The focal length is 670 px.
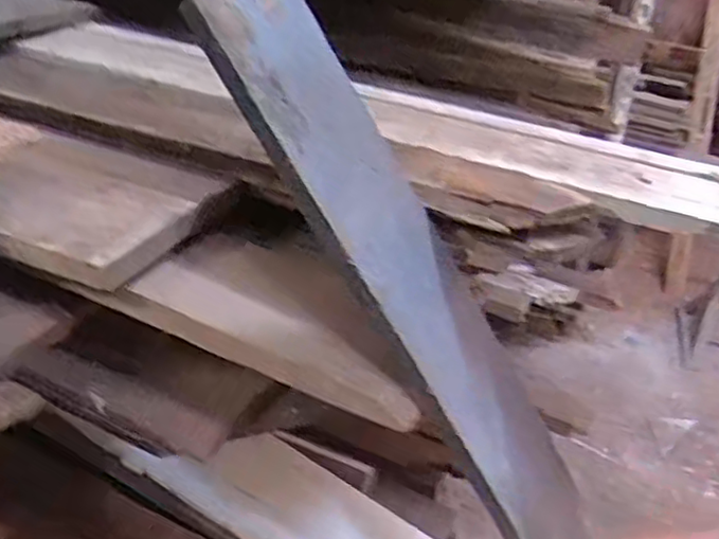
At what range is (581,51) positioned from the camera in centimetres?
182.7

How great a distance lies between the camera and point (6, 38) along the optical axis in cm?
109.7

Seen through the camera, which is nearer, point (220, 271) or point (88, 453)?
point (220, 271)

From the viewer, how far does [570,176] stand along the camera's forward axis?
0.862 metres

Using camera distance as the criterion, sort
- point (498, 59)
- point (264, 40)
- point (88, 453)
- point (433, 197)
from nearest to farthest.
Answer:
1. point (264, 40)
2. point (433, 197)
3. point (88, 453)
4. point (498, 59)

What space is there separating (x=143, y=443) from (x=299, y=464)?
506 millimetres

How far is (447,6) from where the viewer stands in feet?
5.968

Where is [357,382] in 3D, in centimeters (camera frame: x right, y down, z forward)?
(-0.2, 12.0, 69.9)

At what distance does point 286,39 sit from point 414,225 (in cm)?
23.6

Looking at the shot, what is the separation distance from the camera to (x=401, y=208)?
2.510 ft

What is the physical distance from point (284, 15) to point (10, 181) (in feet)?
1.370

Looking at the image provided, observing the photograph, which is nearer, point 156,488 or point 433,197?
point 433,197

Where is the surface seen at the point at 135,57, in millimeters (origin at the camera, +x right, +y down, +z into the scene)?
(-379, -354, 1171)

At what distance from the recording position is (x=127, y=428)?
982mm

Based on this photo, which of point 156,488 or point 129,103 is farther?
point 156,488

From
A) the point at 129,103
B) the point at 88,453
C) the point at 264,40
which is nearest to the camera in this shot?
the point at 264,40

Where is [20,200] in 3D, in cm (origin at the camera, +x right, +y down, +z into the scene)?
(-41.1, -8.1, 82.7)

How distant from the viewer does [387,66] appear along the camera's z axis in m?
1.756

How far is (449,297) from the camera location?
2.510 feet

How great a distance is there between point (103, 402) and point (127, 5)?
3.377ft

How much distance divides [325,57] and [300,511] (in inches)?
36.02

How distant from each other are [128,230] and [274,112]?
0.258 m

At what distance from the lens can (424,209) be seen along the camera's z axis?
0.794m
